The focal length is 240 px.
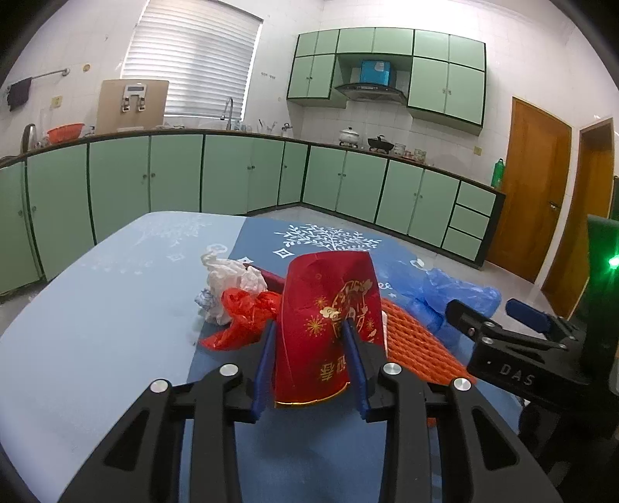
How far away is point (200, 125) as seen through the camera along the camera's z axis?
4.724 ft

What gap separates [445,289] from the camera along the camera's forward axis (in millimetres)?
185

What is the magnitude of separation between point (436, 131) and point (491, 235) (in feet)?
4.220

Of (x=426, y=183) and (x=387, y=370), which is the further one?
(x=426, y=183)

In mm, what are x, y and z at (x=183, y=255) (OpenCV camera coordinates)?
(-184, -11, 311)

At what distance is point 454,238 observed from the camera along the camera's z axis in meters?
1.896

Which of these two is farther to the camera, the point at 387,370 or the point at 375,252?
the point at 375,252

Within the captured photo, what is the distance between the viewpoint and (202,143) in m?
1.417

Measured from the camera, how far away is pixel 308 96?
7.552 feet

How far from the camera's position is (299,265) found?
4.73 inches

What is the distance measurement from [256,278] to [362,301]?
94 mm

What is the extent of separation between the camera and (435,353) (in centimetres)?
16.5

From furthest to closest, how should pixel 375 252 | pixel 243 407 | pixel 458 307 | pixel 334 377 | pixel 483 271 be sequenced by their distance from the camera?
pixel 483 271 > pixel 375 252 > pixel 458 307 > pixel 334 377 > pixel 243 407

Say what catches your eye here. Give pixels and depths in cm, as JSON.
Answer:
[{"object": "red plastic wrapper", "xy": [243, 313], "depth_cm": 14.2}, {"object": "crumpled red paper cup", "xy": [329, 293], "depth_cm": 12.2}]

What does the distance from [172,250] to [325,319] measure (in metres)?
0.302

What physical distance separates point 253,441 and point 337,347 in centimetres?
8.7

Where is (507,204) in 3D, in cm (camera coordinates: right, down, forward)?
(214.6, -63.8, 183.9)

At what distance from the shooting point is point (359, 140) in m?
2.545
